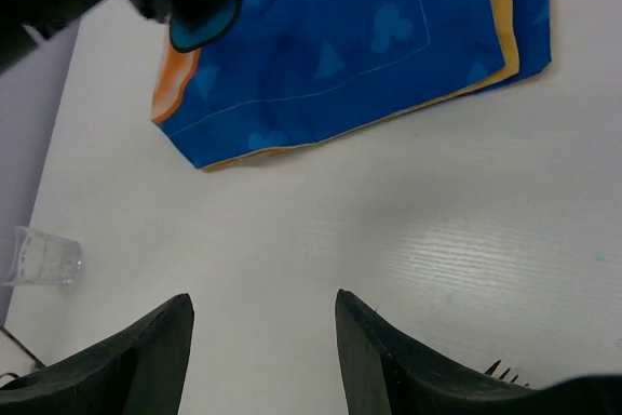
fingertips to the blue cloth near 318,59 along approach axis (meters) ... 0.284
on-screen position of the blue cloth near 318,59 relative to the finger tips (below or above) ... above
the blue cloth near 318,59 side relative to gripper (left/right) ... right
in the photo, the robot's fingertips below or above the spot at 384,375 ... above
